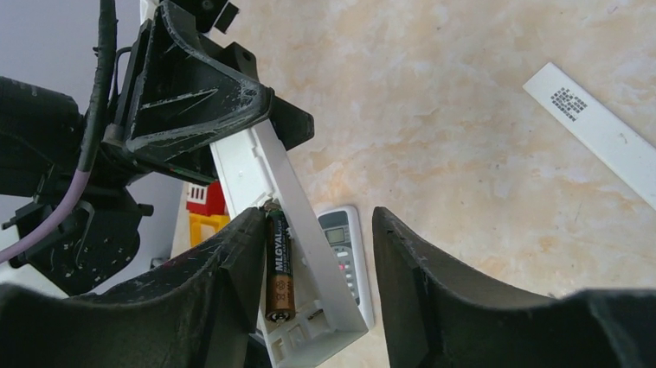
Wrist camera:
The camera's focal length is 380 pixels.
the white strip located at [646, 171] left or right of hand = right
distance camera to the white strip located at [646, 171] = 10.3 in
